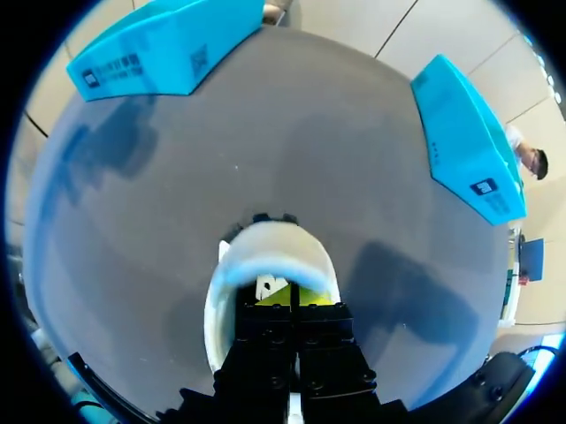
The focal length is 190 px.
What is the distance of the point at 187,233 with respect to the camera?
0.545 feet

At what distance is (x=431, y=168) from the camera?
0.849 feet

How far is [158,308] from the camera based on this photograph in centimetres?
14.3

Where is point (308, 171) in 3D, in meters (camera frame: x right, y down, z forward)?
(0.014, -0.051, 0.206)

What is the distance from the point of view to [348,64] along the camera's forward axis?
27.8 cm

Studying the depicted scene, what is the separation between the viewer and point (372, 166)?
22.8 centimetres

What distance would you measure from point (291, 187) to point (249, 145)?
70mm

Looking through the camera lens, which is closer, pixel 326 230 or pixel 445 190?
pixel 326 230

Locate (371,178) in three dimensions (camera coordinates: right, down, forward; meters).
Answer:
(0.099, -0.050, 0.224)

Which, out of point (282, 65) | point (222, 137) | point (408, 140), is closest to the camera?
point (222, 137)

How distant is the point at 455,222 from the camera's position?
25.6 centimetres

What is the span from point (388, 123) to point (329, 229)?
21.8 centimetres

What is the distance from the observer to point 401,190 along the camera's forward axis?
233 mm

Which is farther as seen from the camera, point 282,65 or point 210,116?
point 282,65

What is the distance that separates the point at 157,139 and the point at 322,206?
22.5 centimetres

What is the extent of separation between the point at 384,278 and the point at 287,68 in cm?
34.9

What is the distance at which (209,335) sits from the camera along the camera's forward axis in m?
0.09

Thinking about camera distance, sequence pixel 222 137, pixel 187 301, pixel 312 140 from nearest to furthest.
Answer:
1. pixel 187 301
2. pixel 222 137
3. pixel 312 140

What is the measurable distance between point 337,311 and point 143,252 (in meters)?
0.20

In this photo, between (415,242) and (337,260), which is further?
(415,242)

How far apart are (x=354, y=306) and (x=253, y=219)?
5.79 inches

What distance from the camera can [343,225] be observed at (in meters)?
0.20

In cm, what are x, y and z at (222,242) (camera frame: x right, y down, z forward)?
(-7.0, 2.4, 16.8)
